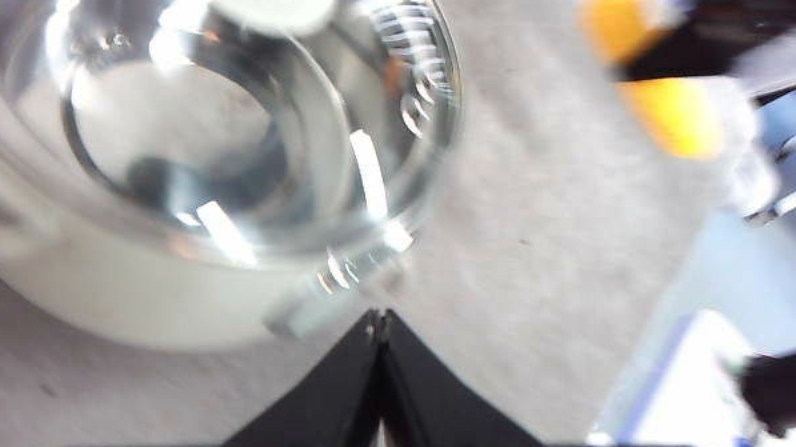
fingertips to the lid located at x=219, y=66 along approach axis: 26.5 cm
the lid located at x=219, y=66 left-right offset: left by 9.8 cm
